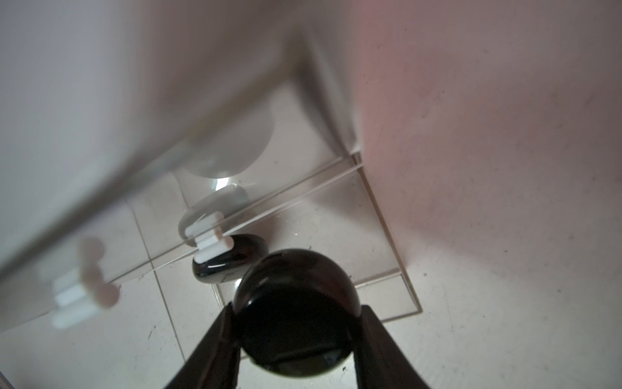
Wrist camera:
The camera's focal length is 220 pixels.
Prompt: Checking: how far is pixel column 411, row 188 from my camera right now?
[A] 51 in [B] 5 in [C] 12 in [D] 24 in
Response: B

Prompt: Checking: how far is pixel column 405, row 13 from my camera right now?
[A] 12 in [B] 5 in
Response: B

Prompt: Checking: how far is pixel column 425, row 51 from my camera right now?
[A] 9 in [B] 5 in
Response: B

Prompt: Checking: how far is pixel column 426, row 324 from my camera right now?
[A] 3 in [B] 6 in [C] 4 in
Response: B

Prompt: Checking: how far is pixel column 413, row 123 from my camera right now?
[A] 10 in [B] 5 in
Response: B

